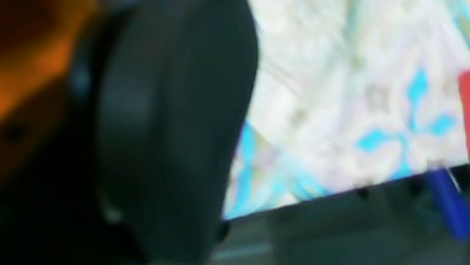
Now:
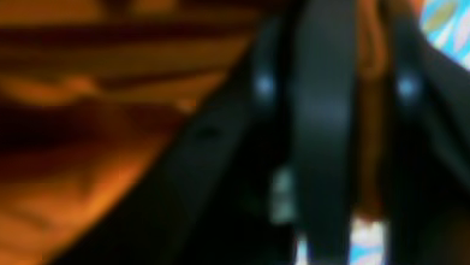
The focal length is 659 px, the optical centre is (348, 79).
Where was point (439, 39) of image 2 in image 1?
out of view
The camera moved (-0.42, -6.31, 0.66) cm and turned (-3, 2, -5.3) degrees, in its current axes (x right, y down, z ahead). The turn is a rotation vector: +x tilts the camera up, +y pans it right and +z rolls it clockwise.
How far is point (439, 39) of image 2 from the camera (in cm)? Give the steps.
Same point in image 1: out of view, so can't triangulate
Estimated depth ~ 23.7 cm
